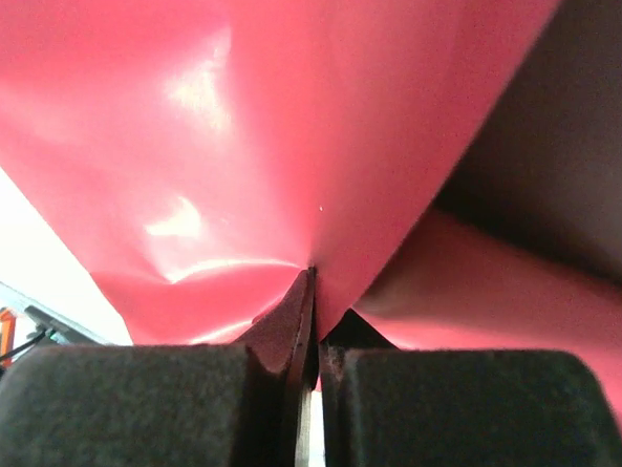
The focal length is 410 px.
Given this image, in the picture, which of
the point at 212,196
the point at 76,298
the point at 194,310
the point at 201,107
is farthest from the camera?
the point at 76,298

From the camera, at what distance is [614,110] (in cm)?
7.7

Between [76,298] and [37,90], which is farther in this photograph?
[76,298]

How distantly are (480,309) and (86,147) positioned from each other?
0.17 m

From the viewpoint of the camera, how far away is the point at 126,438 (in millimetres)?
31

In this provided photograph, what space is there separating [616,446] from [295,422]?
37 millimetres

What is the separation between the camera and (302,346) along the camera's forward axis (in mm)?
81

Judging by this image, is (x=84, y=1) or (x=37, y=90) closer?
(x=84, y=1)

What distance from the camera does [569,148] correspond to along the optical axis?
86 millimetres

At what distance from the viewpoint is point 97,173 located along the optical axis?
18.5 cm

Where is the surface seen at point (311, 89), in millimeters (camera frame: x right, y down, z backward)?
(0, -41, -116)

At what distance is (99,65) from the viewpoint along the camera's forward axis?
147mm

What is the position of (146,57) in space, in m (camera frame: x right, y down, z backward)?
(-0.055, -0.058, -0.136)

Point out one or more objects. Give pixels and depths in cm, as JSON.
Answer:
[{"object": "paper", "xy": [245, 114], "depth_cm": 13.0}]

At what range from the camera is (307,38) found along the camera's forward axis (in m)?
0.11

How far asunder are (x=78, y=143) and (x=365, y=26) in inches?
5.45

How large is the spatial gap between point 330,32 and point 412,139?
1.37 inches

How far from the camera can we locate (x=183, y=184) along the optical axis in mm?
166
